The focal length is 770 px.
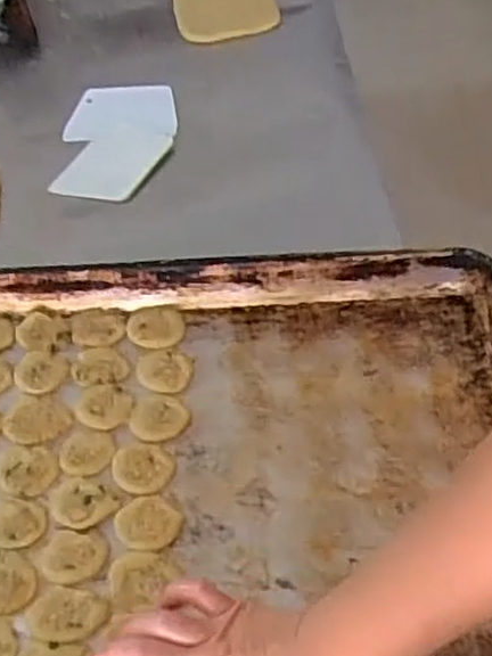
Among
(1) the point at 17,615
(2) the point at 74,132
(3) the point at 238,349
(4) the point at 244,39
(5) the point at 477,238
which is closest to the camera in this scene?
(1) the point at 17,615

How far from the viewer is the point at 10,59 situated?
0.903 meters

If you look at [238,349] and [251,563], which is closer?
[251,563]

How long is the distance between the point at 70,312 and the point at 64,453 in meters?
0.138

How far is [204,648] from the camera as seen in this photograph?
45.2 centimetres

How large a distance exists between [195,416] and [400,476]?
0.164 m

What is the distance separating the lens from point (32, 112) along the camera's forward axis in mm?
902

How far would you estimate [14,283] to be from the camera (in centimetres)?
65.0

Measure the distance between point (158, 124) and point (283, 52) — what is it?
0.204 meters

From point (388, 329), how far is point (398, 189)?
3.375 feet

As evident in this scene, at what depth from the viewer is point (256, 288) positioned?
26.19 inches

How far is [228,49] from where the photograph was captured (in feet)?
3.070

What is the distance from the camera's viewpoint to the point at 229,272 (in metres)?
0.657

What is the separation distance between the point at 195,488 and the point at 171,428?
0.175 ft

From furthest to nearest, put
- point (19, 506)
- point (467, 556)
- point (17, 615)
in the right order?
point (19, 506) → point (17, 615) → point (467, 556)

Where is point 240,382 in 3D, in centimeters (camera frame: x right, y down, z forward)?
(-0.4, 4.4, 62.8)

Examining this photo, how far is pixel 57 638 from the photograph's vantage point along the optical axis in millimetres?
497

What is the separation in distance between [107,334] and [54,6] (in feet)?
1.735

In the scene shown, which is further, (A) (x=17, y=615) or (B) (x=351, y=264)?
(B) (x=351, y=264)

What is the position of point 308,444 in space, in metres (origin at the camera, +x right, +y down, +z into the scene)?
(0.048, 0.090, 0.594)

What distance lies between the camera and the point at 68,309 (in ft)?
2.197

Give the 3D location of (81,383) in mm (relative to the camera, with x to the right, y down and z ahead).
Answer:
(-134, 45, 620)

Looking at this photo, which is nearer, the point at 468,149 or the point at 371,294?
the point at 371,294
